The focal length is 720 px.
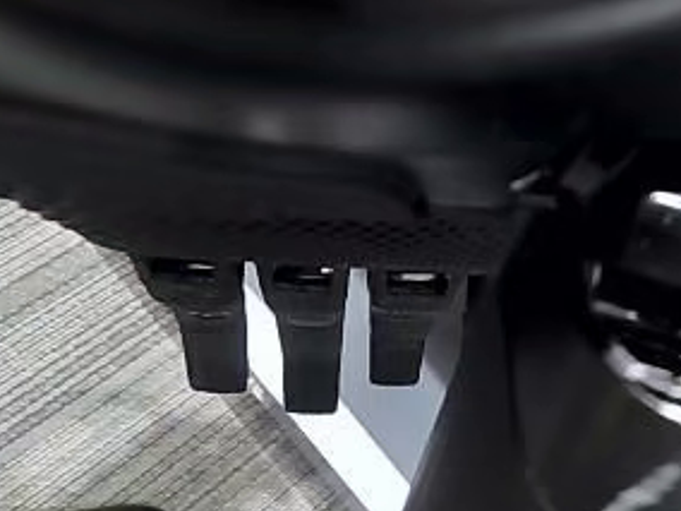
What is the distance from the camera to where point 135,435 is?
0.627 m

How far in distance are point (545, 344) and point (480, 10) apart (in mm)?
27

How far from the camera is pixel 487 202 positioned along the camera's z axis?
0.071 metres

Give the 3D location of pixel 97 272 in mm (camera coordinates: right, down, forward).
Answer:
(-211, 18, 666)

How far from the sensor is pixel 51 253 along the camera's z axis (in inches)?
26.09

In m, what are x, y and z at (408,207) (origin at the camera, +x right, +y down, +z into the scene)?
(0.007, -0.004, 0.073)

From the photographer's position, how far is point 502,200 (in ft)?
0.228

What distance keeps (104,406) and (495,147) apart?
622mm

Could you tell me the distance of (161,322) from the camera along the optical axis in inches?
26.16

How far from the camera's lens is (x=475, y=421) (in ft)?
0.225

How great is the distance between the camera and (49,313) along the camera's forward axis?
2.117ft

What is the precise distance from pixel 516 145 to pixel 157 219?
38 mm

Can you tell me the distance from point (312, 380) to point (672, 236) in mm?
119

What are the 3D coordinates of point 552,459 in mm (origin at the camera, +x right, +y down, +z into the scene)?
(19, 18, 61)

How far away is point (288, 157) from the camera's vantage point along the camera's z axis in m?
0.064

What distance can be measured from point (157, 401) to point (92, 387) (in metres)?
0.054

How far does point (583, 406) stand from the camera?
5.9cm
